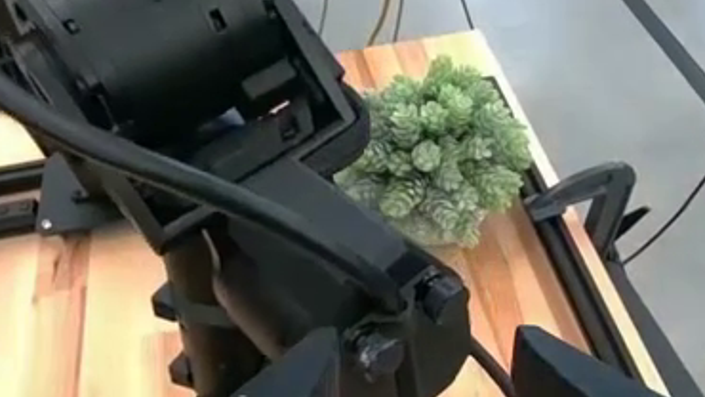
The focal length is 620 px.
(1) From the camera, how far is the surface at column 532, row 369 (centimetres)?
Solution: 9.5 centimetres
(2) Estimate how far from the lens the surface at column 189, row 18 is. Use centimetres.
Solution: 17.7 centimetres
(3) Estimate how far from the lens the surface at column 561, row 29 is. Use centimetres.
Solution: 212.9 centimetres
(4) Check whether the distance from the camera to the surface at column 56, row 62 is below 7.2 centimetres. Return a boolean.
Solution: false
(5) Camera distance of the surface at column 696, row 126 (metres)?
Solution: 1.783 metres
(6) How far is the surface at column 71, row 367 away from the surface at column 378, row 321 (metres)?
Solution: 0.405 metres
